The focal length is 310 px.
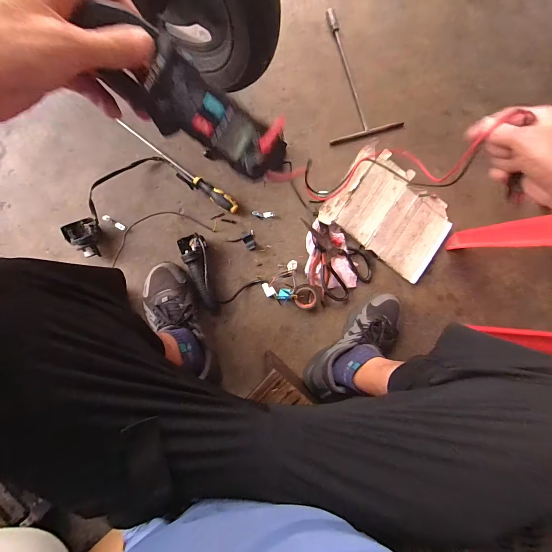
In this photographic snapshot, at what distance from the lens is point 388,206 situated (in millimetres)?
750

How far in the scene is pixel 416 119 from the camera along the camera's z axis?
783 mm

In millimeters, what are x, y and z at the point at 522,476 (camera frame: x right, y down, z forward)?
(228, 186, 284)

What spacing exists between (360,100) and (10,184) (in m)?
0.829

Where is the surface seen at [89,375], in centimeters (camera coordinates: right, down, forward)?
(-16.9, 9.0, 27.9)

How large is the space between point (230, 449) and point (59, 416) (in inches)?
6.84

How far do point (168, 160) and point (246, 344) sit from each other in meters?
0.452

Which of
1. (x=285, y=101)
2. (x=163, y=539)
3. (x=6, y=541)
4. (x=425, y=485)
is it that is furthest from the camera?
(x=285, y=101)

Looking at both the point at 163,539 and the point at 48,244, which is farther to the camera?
the point at 48,244

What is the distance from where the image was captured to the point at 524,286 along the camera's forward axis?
0.793 metres

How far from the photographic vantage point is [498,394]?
1.065 ft

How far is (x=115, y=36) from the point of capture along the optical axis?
0.676 feet

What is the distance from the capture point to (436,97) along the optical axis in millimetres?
798

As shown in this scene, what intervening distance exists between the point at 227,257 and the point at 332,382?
35.3 cm

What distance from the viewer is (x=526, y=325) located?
805 millimetres

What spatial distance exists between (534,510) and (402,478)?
0.108 meters

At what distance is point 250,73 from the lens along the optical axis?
55.4cm

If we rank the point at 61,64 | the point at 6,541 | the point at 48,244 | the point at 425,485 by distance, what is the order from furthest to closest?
1. the point at 48,244
2. the point at 6,541
3. the point at 425,485
4. the point at 61,64

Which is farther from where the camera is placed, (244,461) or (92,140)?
(92,140)

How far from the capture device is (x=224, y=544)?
25.5 cm

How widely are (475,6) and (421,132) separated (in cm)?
35.3

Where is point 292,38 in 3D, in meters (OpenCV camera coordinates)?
(0.040, -0.583, 0.755)

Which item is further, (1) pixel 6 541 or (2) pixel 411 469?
(1) pixel 6 541
